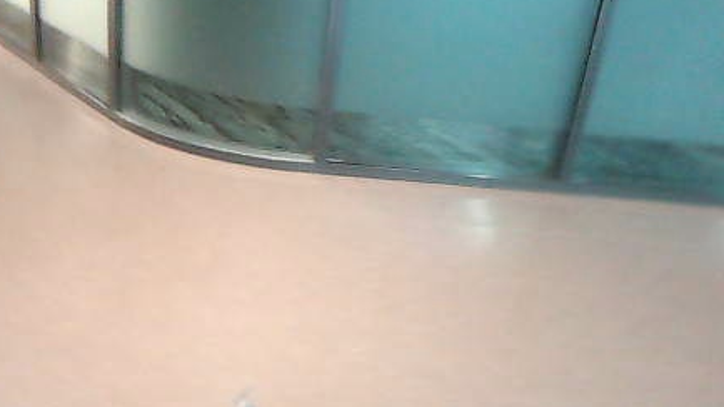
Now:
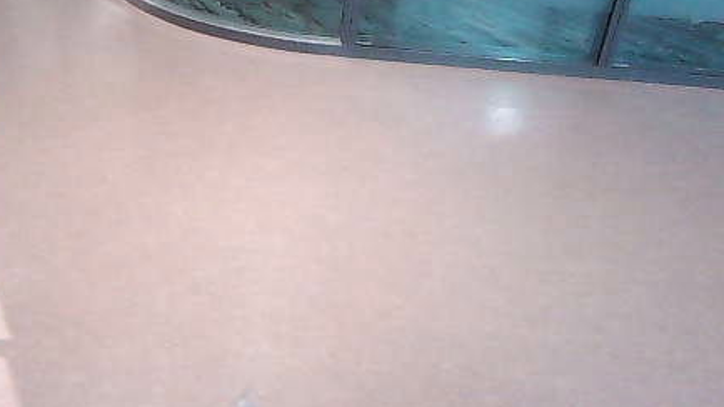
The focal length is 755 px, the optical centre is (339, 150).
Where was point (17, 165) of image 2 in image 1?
out of view
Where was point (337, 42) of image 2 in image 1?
[310, 159]
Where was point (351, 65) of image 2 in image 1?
[323, 183]
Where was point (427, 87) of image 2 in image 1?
[396, 203]
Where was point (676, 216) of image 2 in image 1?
[633, 340]
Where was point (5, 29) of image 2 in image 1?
out of view
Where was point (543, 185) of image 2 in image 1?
[505, 309]
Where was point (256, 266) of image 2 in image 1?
[225, 405]
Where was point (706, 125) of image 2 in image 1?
[662, 241]
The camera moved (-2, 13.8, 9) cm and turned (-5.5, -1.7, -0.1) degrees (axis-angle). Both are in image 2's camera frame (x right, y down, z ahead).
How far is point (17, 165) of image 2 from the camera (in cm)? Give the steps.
In image 1: out of view, so can't triangulate
Depth by eye ~ 171.2 cm
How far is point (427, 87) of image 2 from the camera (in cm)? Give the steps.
In image 1: (396, 203)
Lens distortion: small
Without the rotation = (396, 203) rotated by (5.5, 1.7, 0.1) degrees = (418, 131)
Disparity in y = 131 - 87 = 44 px
Pixels from centre = 131 - 150 = -19 px
Depth = (focal length * move down - pixels from centre * move ahead) / disparity = (755 * 13.8 - (-19) * 9) / 44 = (10419 - (-171)) / 44 = 10590 / 44 = 240.7 cm
